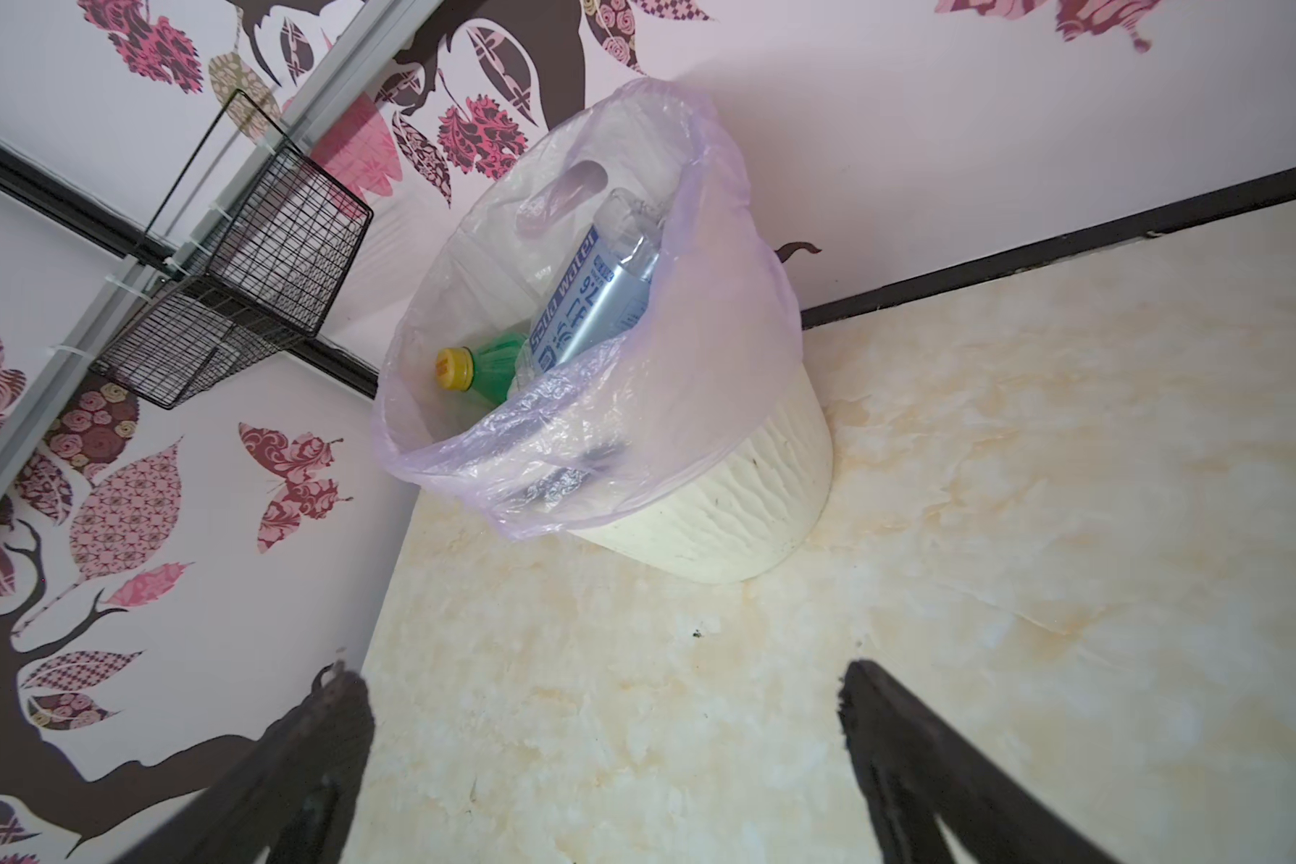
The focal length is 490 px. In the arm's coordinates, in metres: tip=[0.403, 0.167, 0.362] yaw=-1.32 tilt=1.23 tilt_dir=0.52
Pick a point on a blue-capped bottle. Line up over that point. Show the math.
Blue-capped bottle: pixel (598, 300)
Spot straight below the gripper: (917, 785)
Error right in the picture ≈ -0.032 m
Error up in the picture ≈ 0.174 m
Picture right, in the arm's axes = (cos(yaw), sin(yaw)) = (cos(-1.32), sin(-1.32)) = (0.248, -0.969)
Picture up, in the arm's axes = (-sin(yaw), cos(yaw)) = (0.969, 0.248)
Move = error right · picture right + error up · picture up = -0.032 · (0.248, -0.969) + 0.174 · (0.969, 0.248) = (0.161, 0.074) m
Goal = tip + move = (0.403, 0.167) + (0.161, 0.074) = (0.564, 0.241) m
Length of the move = √(0.161² + 0.074²) = 0.177 m
Lined up before moving (within 0.02 m)? 0.177 ≥ 0.02, so no
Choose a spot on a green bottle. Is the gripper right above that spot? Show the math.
Green bottle: pixel (477, 369)
Spot straight below the gripper: (917, 785)
Error right in the picture ≈ -0.175 m
Error up in the picture ≈ 0.239 m
Picture right, in the arm's axes = (cos(yaw), sin(yaw)) = (cos(-1.32), sin(-1.32)) = (0.248, -0.969)
Picture up, in the arm's axes = (-sin(yaw), cos(yaw)) = (0.969, 0.248)
Move = error right · picture right + error up · picture up = -0.175 · (0.248, -0.969) + 0.239 · (0.969, 0.248) = (0.188, 0.229) m
Goal = tip + move = (0.403, 0.167) + (0.188, 0.229) = (0.591, 0.396) m
Length of the move = √(0.188² + 0.229²) = 0.296 m
Lined up (within 0.02 m)? 0.296 ≥ 0.02, so no
